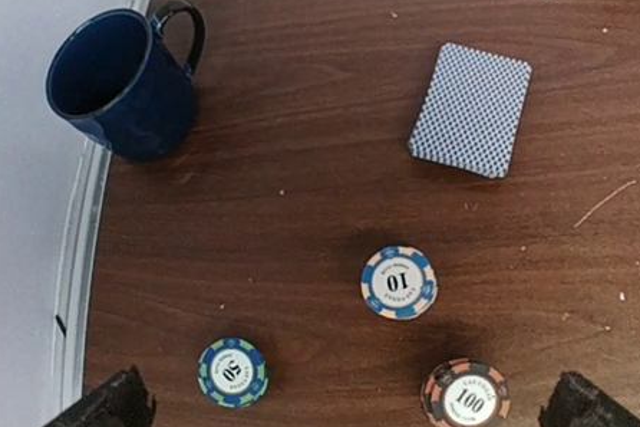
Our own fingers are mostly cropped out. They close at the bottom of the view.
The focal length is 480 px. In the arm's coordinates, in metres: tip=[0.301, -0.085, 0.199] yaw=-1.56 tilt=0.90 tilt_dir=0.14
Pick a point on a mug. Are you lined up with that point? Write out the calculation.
Mug: pixel (93, 91)
Where the gripper would land if lowered straight down: (399, 388)
Offset right in the picture ≈ -0.223 m
Offset up in the picture ≈ 0.202 m
Picture right, in the arm's axes = (cos(yaw), sin(yaw)) = (cos(-1.56), sin(-1.56)) = (0.011, -1.000)
Picture up, in the arm's axes = (-sin(yaw), cos(yaw)) = (1.000, 0.011)
Move = offset right × picture right + offset up × picture up = -0.223 × (0.011, -1.000) + 0.202 × (1.000, 0.011) = (0.200, 0.225) m
Target = tip + move = (0.301, -0.085) + (0.200, 0.225) = (0.501, 0.140) m
Distance to move = √(0.200² + 0.225²) = 0.301 m
Lined up (within 0.02 m)? 0.301 ≥ 0.02, so no
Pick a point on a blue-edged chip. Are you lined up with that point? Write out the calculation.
Blue-edged chip: pixel (231, 365)
Where the gripper would land if lowered straight down: (399, 388)
Offset right in the picture ≈ -0.094 m
Offset up in the picture ≈ 0.012 m
Picture right, in the arm's axes = (cos(yaw), sin(yaw)) = (cos(-1.56), sin(-1.56)) = (0.011, -1.000)
Picture up, in the arm's axes = (-sin(yaw), cos(yaw)) = (1.000, 0.011)
Move = offset right × picture right + offset up × picture up = -0.094 × (0.011, -1.000) + 0.012 × (1.000, 0.011) = (0.011, 0.094) m
Target = tip + move = (0.301, -0.085) + (0.011, 0.094) = (0.312, 0.009) m
Distance to move = √(0.011² + 0.094²) = 0.095 m
Lined up (within 0.02 m)? 0.095 ≥ 0.02, so no
